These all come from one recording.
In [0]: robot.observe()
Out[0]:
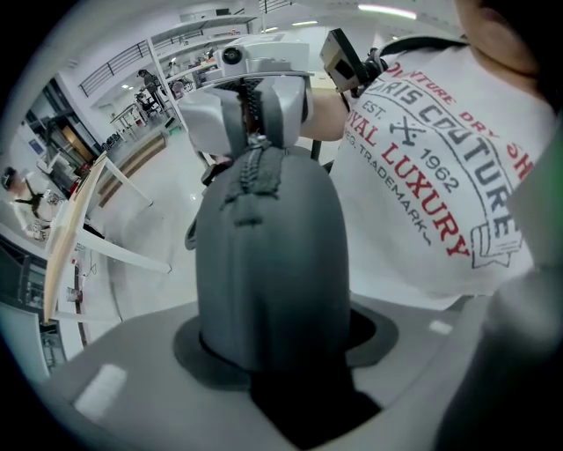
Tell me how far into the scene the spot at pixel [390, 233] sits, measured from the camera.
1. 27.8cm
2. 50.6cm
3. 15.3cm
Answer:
3.
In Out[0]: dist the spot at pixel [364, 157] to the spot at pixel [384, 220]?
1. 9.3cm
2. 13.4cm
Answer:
1.
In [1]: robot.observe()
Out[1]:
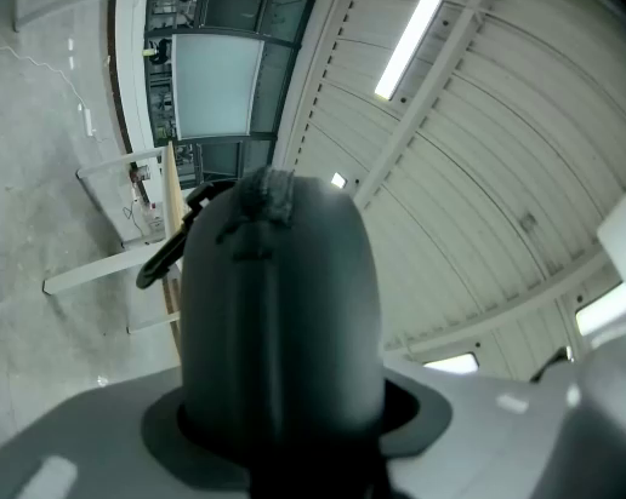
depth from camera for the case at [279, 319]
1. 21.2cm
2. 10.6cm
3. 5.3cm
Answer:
3.
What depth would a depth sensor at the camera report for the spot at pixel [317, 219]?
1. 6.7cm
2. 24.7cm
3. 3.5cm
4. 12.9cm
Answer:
1.
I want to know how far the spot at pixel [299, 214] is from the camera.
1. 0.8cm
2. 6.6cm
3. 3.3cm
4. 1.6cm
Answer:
2.
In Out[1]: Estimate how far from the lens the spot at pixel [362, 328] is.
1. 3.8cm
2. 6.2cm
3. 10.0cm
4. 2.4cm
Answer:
2.
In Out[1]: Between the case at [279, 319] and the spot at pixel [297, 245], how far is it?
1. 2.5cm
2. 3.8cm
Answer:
1.
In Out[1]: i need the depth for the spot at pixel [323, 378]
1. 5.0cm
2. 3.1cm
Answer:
1.
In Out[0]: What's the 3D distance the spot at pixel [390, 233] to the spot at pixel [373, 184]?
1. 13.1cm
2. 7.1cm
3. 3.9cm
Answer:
2.
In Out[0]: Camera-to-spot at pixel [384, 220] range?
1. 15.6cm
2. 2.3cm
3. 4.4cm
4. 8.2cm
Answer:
1.
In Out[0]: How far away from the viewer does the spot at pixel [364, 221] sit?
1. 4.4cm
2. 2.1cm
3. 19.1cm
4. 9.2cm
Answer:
3.
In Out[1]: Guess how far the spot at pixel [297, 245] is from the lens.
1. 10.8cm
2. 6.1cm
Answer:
2.
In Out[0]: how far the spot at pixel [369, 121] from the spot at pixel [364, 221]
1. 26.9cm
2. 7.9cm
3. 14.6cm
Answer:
3.
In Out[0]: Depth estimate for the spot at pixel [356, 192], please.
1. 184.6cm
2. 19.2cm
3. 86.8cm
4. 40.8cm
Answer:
2.
